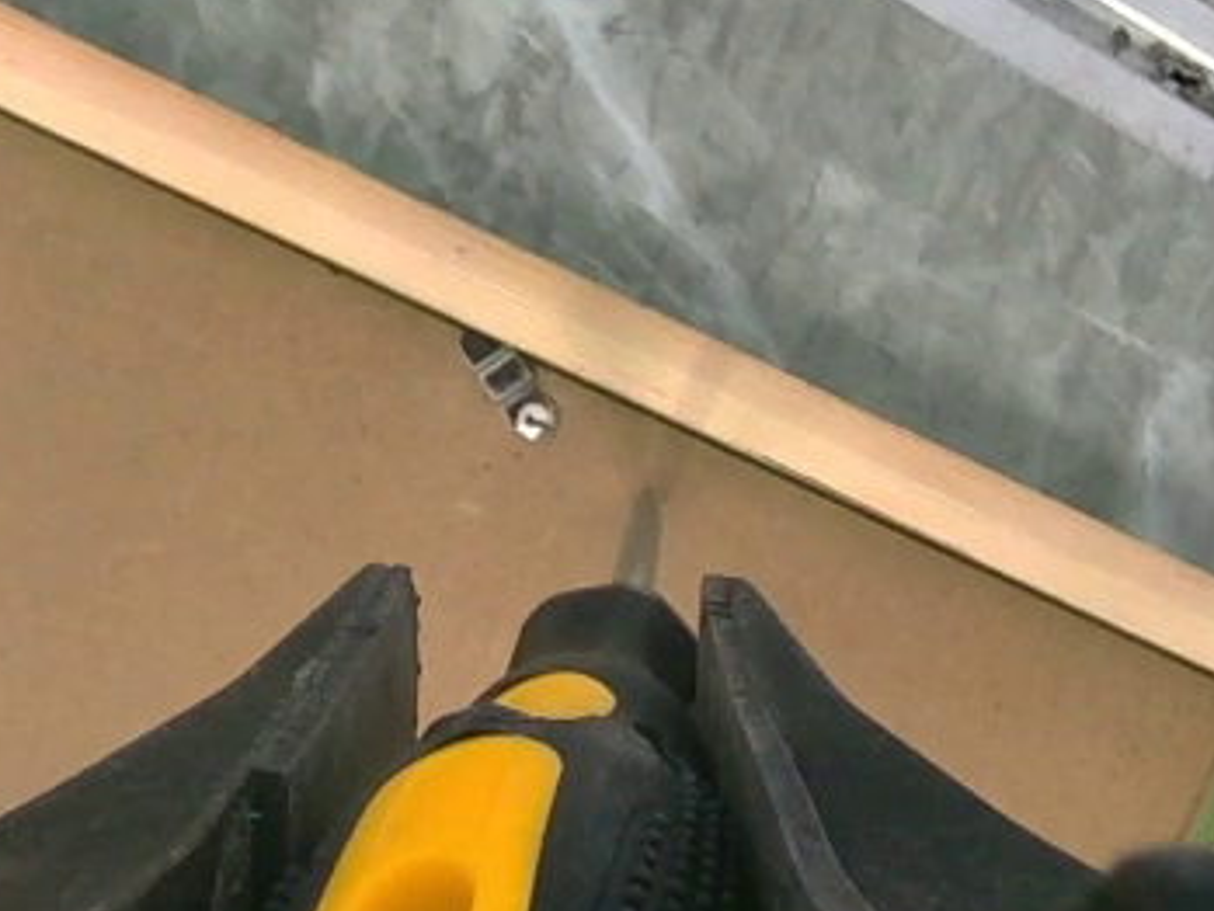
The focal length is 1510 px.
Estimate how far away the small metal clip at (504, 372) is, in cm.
25.4
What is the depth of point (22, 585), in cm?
25.3
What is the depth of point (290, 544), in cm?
25.7
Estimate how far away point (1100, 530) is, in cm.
26.0
